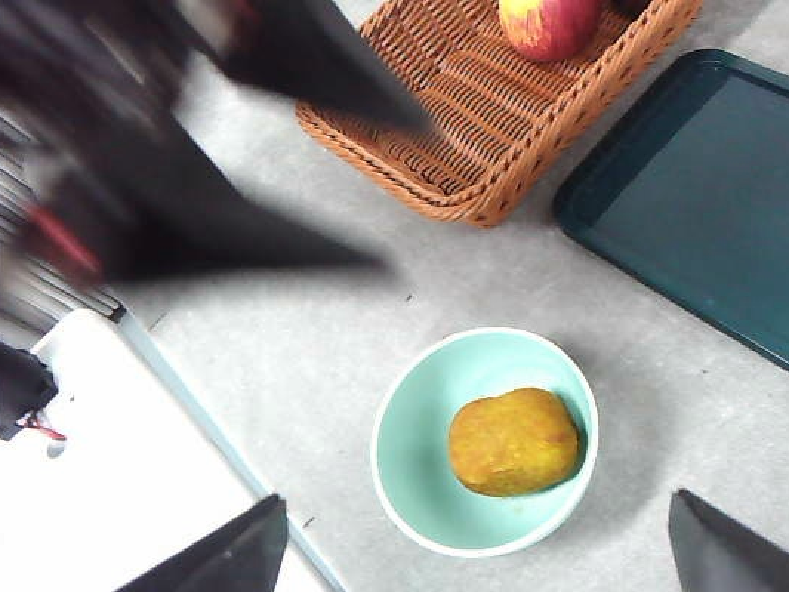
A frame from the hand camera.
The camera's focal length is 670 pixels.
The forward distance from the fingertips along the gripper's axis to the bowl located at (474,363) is 9.9 inches.
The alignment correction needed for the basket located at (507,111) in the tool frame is 0.8 inches to the right and 2.4 inches up.
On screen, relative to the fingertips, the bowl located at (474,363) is higher.
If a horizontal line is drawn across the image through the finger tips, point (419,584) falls below it.
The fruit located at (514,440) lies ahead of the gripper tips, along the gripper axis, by 7.8 inches.
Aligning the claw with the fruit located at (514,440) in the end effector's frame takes 0.7 inches to the right and 3.7 inches down.
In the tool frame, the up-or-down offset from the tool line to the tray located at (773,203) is 0.5 inches up.
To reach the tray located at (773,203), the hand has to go right.
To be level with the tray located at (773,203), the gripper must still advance 11.6 inches.
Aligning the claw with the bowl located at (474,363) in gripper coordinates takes 0.1 inches to the left and 2.8 inches down.
